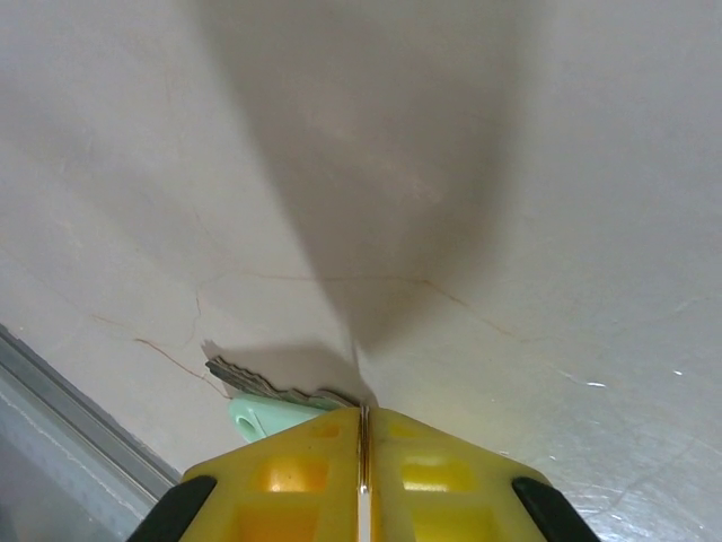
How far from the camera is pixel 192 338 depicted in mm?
123

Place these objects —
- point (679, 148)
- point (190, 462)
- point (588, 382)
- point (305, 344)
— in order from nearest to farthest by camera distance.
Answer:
point (679, 148), point (588, 382), point (305, 344), point (190, 462)

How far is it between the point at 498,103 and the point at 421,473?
0.191ft

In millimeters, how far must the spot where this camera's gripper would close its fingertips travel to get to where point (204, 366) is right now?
57

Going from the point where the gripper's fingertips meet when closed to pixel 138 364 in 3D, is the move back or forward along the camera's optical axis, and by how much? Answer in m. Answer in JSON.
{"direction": "forward", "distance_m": 0.052}

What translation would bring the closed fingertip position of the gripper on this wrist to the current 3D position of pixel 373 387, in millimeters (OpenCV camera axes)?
(2, -8, 4)

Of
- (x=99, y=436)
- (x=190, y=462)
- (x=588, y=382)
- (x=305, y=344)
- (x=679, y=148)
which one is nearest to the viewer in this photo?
(x=679, y=148)

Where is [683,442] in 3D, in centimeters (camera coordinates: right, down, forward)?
(5.2, 2.7, 7.0)

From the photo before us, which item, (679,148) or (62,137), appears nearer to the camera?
(679,148)

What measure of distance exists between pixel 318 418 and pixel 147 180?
6.5 centimetres

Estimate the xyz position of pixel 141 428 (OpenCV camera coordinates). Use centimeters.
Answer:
(-8.5, 6.1, 17.1)

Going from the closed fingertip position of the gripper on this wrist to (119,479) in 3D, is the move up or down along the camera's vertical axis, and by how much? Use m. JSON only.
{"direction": "down", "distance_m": 0.068}

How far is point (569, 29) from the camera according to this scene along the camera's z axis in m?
0.05

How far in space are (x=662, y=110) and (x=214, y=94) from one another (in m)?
0.07

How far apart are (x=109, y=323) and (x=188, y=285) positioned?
5.0 centimetres

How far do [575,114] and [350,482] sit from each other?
5.8 centimetres

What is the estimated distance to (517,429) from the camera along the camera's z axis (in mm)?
85

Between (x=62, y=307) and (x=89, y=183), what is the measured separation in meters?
0.07

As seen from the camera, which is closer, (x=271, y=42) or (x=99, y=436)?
(x=271, y=42)

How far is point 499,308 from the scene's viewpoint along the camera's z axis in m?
0.07

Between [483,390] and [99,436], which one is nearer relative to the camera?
[483,390]

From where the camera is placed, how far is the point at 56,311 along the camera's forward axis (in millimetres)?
156

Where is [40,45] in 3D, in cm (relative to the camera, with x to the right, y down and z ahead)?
(-7.0, -4.9, 9.6)

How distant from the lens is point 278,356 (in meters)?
0.11

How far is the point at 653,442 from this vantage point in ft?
0.24

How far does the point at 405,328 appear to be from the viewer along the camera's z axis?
0.09 m

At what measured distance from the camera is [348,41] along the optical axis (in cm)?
6.5
